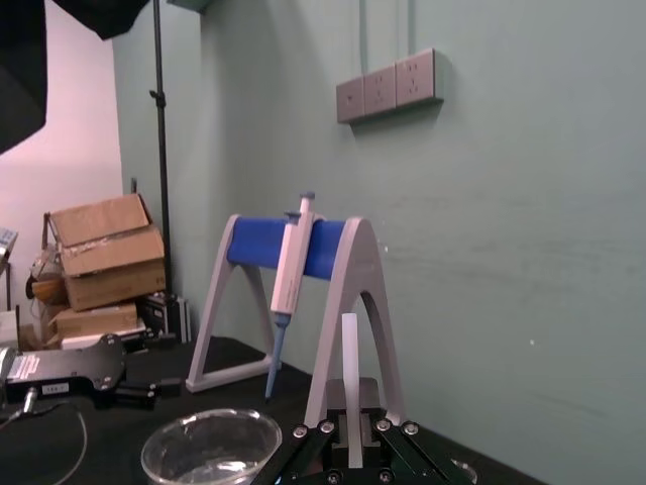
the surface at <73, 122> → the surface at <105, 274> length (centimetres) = 117.2
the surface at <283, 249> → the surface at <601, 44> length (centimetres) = 53.3
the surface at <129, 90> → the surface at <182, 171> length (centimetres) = 91.5
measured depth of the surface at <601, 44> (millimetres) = 556
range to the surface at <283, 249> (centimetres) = 46.1
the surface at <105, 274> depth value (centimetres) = 170.8
